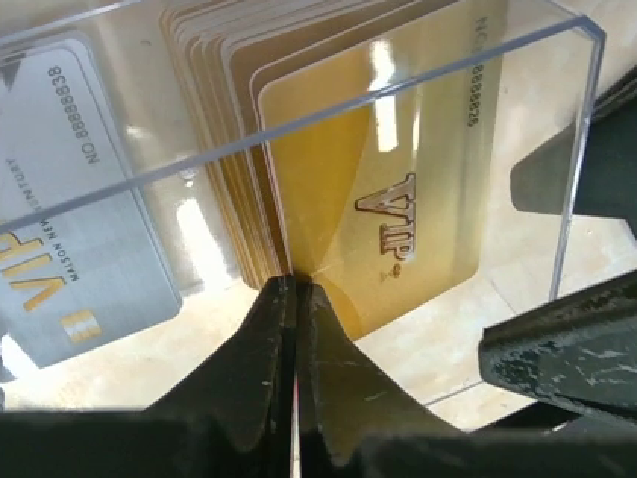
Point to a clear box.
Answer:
(96, 178)

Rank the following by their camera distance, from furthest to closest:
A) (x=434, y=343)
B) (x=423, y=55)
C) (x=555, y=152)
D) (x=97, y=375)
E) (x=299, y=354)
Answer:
(x=434, y=343)
(x=97, y=375)
(x=555, y=152)
(x=423, y=55)
(x=299, y=354)

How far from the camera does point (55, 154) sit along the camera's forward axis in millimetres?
142

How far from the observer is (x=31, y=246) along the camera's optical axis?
0.156 m

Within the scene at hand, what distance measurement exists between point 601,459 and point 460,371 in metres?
0.263

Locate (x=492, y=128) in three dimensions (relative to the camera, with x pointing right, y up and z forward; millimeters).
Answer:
(38, 25, 146)

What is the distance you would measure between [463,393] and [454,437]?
281 mm

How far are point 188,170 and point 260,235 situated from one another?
3.4 cm

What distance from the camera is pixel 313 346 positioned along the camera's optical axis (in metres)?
0.104

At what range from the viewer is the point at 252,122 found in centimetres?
12.0

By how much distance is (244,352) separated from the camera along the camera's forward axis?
0.100 m

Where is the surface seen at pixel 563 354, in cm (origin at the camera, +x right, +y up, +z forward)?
(4.2, -2.0, 11.5)

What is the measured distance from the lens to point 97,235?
0.162 metres

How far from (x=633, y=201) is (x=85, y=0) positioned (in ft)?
0.419

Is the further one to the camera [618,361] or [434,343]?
[434,343]

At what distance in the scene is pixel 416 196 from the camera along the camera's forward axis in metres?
0.148

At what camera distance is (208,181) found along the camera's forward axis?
0.168 meters

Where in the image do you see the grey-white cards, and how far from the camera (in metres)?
[5, 216], 0.147 metres
